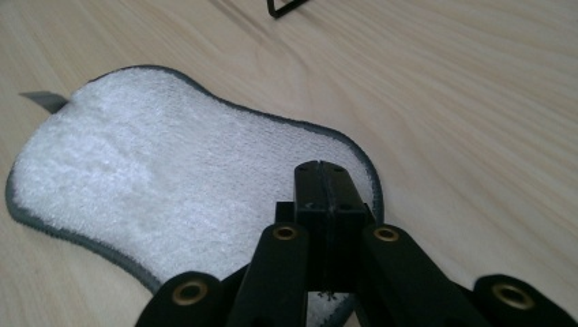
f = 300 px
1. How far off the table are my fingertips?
About 24mm.
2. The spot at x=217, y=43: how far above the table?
About 0mm.
